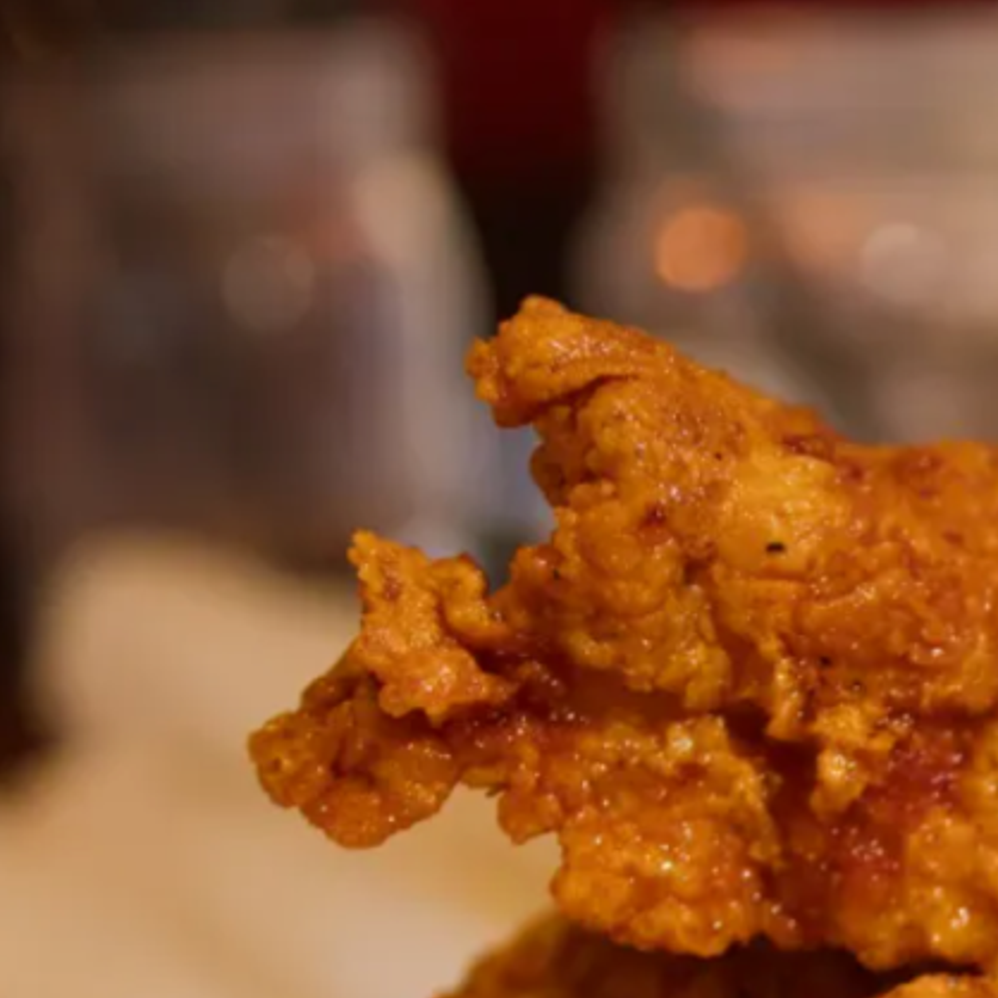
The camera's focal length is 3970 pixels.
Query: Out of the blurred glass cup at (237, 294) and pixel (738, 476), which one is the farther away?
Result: the blurred glass cup at (237, 294)
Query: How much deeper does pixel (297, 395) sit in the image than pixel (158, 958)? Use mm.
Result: about 265 millimeters
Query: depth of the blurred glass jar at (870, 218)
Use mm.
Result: about 631 millimeters
